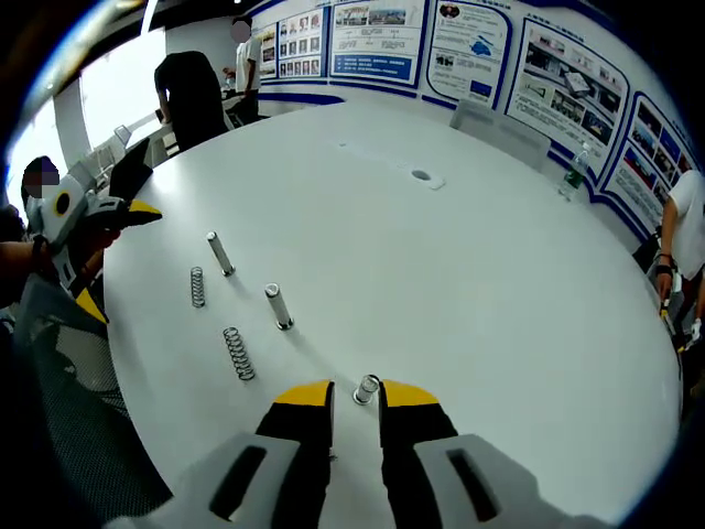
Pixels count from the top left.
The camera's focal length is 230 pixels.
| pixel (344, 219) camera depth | 31.6cm. |
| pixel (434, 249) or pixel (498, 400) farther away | Pixel (434, 249). |
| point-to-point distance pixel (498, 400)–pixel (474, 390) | 3.1cm. |
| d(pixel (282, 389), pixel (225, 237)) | 22.0cm. |
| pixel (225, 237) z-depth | 28.4cm. |
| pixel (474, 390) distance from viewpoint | 17.8cm. |
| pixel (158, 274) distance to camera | 23.4cm. |
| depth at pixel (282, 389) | 17.3cm. |
